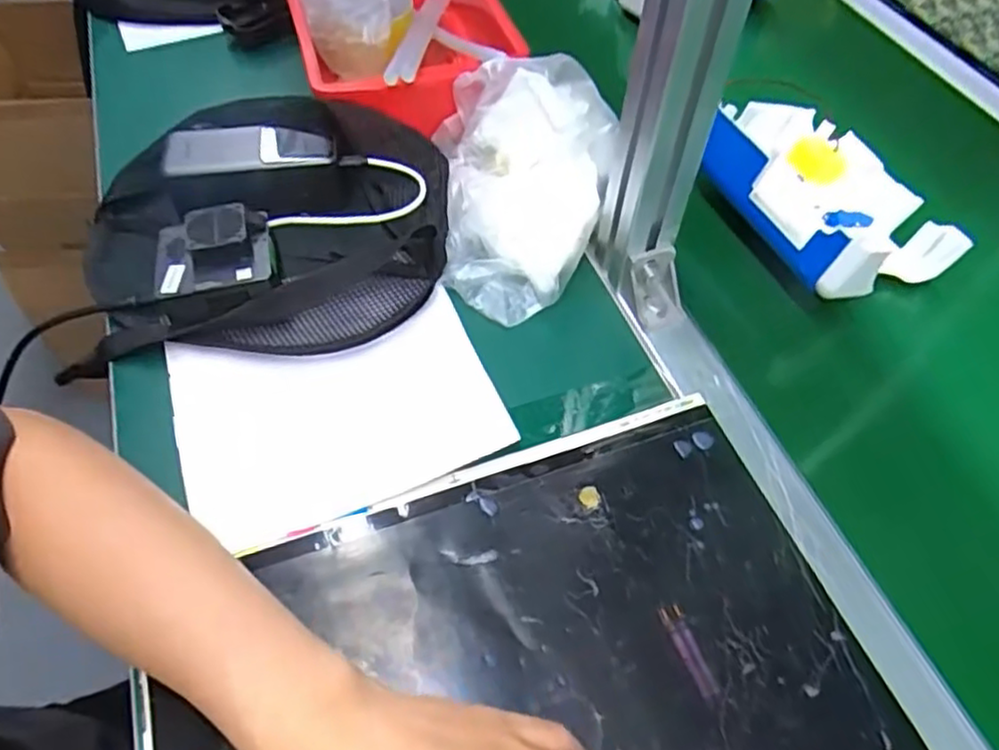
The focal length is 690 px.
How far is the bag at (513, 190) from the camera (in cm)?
51.2
